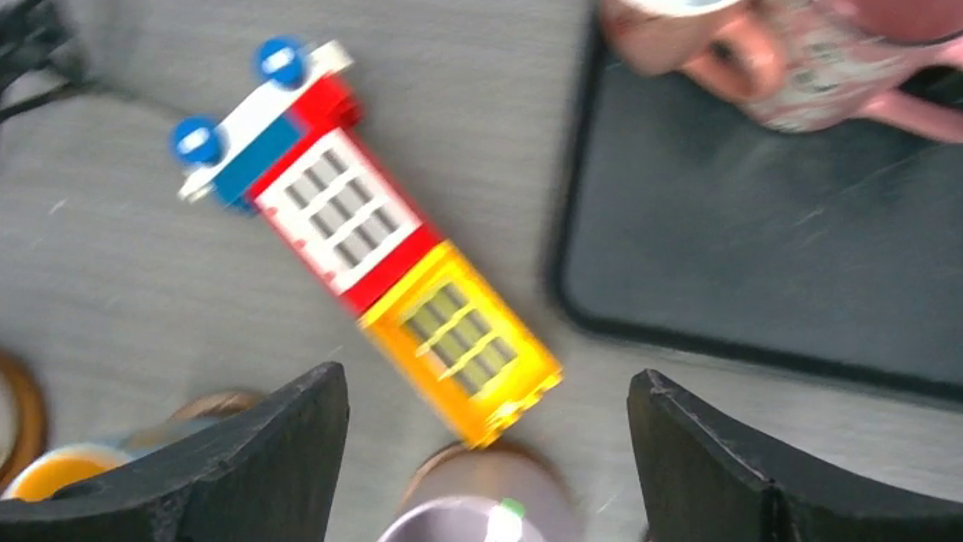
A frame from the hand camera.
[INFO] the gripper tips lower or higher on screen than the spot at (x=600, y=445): higher
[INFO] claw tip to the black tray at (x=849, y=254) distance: 29 cm
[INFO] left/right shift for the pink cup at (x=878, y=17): right by 16 cm
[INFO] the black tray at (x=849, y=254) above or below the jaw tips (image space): above
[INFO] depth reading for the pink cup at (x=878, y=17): 24 cm
